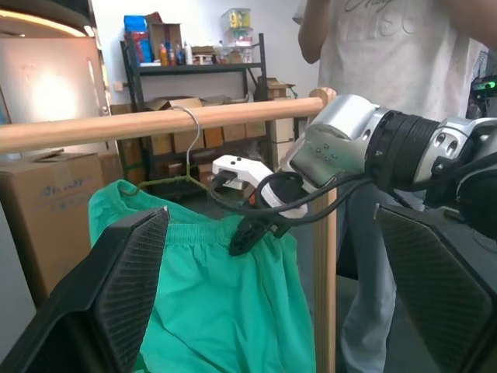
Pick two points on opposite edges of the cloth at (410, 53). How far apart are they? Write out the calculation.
Physical size ≈ 34.9 cm
Edges: (328, 34), (472, 69)
Apparent size = √((472 - 328)² + (69 - 34)²) = 148 px
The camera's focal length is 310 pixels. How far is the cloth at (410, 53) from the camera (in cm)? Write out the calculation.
Depth = focal length × physical size / apparent size = 310 × 34.9 / 148 = 73.1 cm
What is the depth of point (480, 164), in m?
0.219
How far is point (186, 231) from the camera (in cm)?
33.7
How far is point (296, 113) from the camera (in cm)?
42.1
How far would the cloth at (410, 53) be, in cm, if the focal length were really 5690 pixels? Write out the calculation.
Depth = focal length × physical size / apparent size = 5690 × 34.9 / 148 = 1341.8 cm
